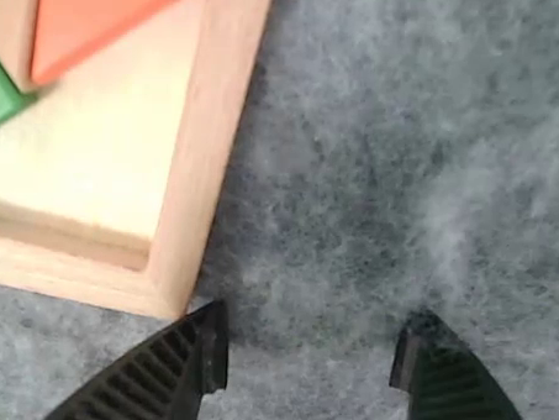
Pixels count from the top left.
(1) From this vantage point, how far off is the spot at pixel (x=431, y=216)?
Solution: 110 millimeters
(2) Could you figure out which of the spot at pixel (x=402, y=408) and the spot at pixel (x=522, y=109) is farther away?
Solution: the spot at pixel (x=402, y=408)
(3) Let me know whether the spot at pixel (x=25, y=372) is farther from the camera than 70 millimeters. (yes/no)
Solution: yes
(4) depth from camera for the spot at pixel (x=120, y=323)
Solution: 118 millimeters
(5) What distance separates the spot at pixel (x=295, y=337) from the camera?
Solution: 119 millimeters
(6) Tell me the distance between the camera and the spot at pixel (x=64, y=89).
Solution: 101 millimeters
(7) Based on this photo, what's the distance between the spot at pixel (x=120, y=323) and the spot at pixel (x=25, y=372)?
Solution: 26 millimeters
